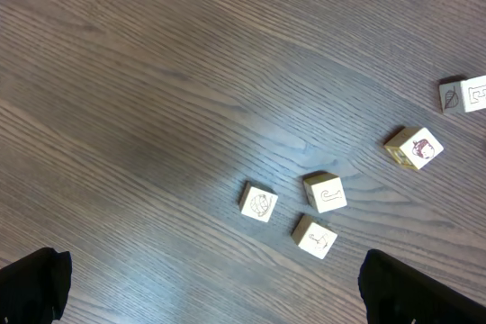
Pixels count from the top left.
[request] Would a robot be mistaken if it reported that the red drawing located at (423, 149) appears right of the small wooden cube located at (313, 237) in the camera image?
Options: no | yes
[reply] no
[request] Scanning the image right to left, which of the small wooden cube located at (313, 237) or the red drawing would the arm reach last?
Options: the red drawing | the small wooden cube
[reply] the small wooden cube
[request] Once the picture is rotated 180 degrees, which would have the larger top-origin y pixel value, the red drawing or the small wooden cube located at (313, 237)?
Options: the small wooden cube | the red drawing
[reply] the red drawing
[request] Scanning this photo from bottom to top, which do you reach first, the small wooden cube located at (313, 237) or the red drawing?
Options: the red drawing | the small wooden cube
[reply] the small wooden cube
